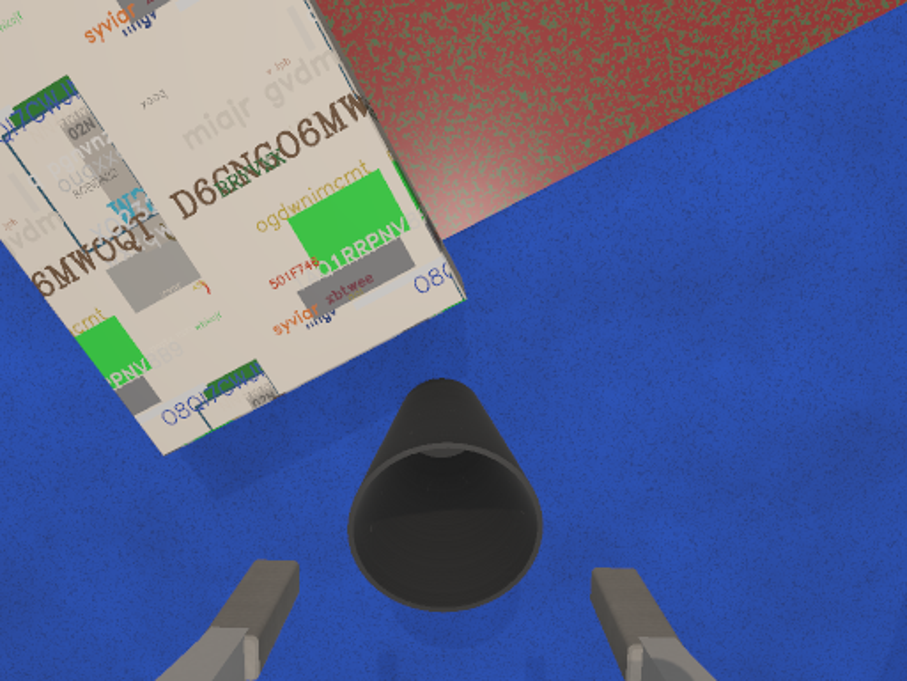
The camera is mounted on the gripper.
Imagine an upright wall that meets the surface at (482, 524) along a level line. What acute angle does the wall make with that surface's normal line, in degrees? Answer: 82
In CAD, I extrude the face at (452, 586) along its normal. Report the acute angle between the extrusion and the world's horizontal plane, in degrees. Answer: 7
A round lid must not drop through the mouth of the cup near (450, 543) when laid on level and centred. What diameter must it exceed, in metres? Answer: 0.06
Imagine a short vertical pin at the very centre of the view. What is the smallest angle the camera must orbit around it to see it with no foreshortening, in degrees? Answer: 73
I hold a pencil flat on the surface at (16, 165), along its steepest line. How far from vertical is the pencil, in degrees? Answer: 90
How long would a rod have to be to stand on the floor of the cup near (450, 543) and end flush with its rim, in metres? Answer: 0.08
